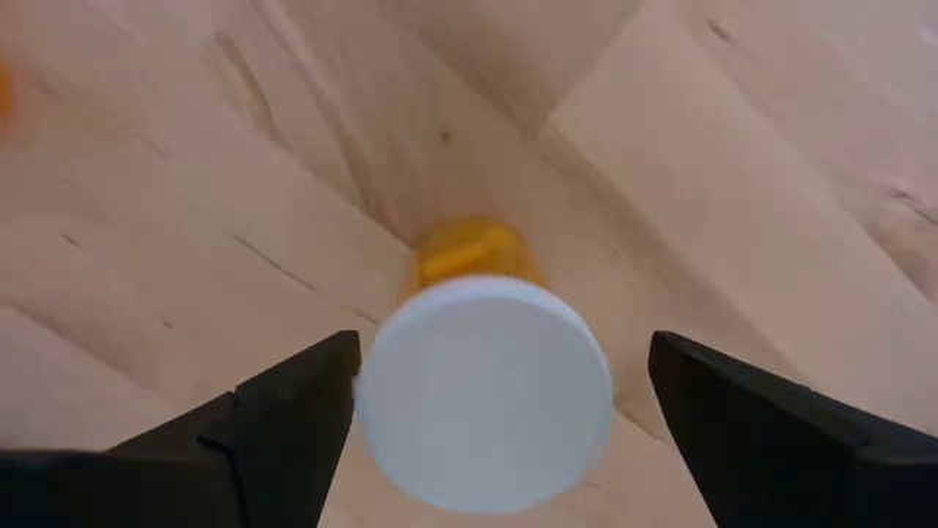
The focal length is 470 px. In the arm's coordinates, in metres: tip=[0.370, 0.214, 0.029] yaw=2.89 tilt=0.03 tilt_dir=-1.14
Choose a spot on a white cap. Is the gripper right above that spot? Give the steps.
White cap: pixel (484, 393)
Where the gripper would land: (512, 348)
Error right in the image: about -0.007 m
Error up in the image: about 0.008 m (measured in the arm's xy plane; from this camera angle, the point appears below the landing spot)
Image right, in the arm's axes = (cos(yaw), sin(yaw)) = (cos(2.89), sin(2.89)) = (-0.969, 0.249)
Image up, in the arm's axes = (-sin(yaw), cos(yaw)) = (-0.249, -0.969)
Move = error right * image right + error up * image up = -0.007 * (-0.969, 0.249) + 0.008 * (-0.249, -0.969) = (0.005, -0.009) m
Goal = tip + move = (0.370, 0.214) + (0.005, -0.009) = (0.375, 0.205) m
Distance to move = sqrt(0.005^2 + (-0.009)^2) = 0.010 m
Lined up (within 0.02 m)? 0.010 < 0.02, so yes
